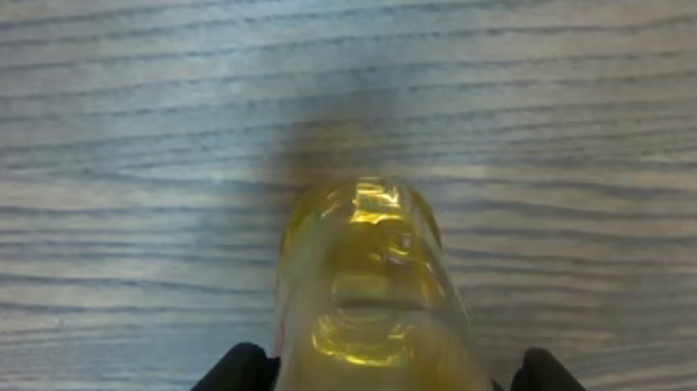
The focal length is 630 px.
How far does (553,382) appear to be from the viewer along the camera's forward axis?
0.265ft

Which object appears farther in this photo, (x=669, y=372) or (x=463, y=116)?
(x=669, y=372)

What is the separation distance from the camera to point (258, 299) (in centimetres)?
21.7

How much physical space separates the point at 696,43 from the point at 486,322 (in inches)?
4.96

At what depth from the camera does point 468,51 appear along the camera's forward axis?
0.209 meters

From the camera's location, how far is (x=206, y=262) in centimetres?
21.4

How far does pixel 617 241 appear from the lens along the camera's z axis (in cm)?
22.4

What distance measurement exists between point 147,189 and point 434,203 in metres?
0.095

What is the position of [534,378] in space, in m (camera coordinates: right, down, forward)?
(0.026, 0.025, 0.086)

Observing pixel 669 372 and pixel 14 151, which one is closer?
pixel 14 151

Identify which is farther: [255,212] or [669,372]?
[669,372]

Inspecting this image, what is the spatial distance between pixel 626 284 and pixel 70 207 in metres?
0.195

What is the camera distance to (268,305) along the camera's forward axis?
8.57 inches

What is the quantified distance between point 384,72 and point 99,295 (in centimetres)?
11.9

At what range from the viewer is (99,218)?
0.209m

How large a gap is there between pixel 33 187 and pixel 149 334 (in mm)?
60

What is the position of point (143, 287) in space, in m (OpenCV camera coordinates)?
(-0.067, 0.030, 0.213)

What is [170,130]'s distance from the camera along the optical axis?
0.206 m

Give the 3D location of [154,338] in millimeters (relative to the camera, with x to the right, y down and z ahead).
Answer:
(-64, 47, 217)

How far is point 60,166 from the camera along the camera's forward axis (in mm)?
205
